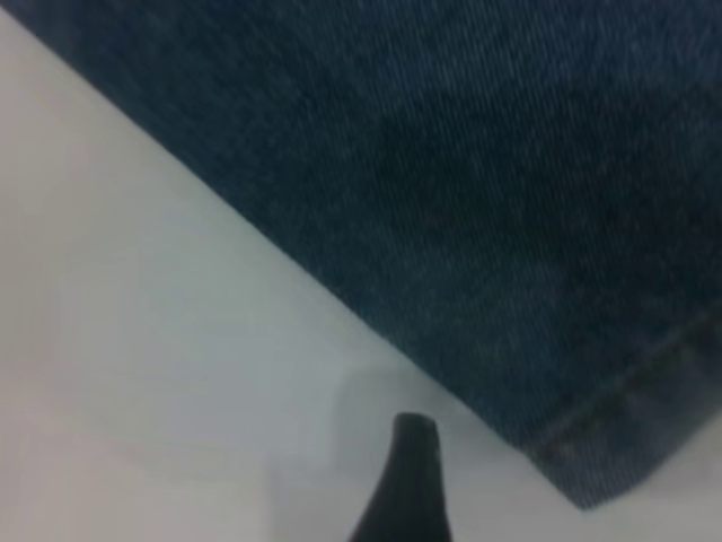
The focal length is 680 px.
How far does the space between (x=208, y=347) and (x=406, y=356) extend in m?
0.044

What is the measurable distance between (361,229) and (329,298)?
0.061 feet

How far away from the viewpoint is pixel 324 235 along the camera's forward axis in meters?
0.137

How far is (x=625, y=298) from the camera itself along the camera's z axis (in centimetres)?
13.3

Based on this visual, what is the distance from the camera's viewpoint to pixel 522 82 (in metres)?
0.125

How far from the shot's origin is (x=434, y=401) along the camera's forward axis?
0.488ft

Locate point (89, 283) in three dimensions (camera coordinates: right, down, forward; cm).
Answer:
(-5.8, 0.1, 15.1)

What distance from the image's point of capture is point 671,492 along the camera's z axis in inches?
5.81

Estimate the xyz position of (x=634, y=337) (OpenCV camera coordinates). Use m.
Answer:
(0.055, 0.012, 0.135)

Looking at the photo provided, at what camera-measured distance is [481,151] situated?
12.9 cm

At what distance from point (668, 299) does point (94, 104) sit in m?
0.120

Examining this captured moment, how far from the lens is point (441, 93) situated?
12.7cm

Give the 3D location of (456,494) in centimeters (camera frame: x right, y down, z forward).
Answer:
(1.4, 3.0, 9.6)

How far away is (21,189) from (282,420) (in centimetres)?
7.5

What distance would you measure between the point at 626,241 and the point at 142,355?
0.338 feet

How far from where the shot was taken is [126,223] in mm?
147

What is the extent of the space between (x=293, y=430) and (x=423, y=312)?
0.136 ft

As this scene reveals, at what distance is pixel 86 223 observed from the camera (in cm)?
14.8
